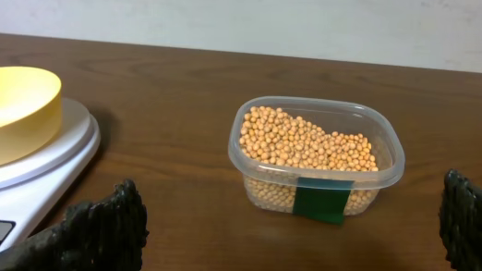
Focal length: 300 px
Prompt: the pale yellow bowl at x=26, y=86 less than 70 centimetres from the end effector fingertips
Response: Yes

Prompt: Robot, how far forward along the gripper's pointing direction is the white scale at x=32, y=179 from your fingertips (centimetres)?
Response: 14.1 centimetres

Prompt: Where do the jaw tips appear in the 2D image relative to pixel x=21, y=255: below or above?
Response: Above

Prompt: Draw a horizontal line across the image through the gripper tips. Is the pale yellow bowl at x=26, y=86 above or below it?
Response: Above

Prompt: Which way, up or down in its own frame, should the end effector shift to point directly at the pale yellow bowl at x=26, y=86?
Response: Down

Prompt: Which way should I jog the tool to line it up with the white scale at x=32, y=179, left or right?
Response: Left

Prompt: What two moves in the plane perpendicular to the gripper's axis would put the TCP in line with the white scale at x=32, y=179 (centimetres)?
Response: Left: 22.9 centimetres, down: 10.3 centimetres

